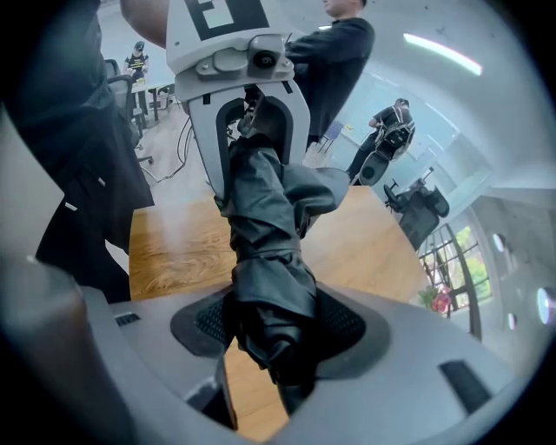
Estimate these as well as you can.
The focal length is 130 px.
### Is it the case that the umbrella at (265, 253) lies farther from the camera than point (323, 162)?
no

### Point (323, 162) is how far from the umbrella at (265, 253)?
Just about 272.9 centimetres.

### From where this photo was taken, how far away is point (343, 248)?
Depth: 32.8 centimetres.

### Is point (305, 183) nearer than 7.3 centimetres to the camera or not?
no

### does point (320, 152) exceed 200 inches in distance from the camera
no

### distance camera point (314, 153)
Around 266.9 centimetres.

